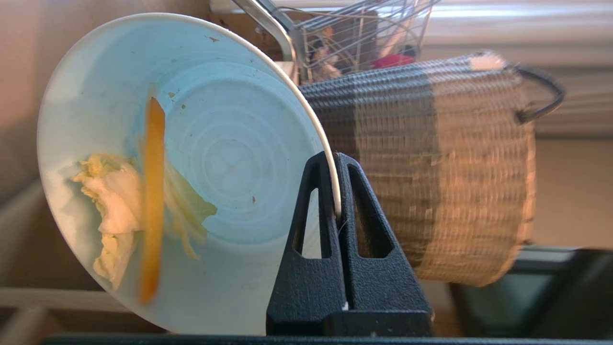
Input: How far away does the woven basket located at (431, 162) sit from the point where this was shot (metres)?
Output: 0.471
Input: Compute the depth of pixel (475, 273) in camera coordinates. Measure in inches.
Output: 19.9
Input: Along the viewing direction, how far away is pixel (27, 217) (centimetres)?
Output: 41.5
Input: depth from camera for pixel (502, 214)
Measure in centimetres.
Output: 45.5
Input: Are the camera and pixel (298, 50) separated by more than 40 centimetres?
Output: Yes
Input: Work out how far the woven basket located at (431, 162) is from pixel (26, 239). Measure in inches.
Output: 23.0
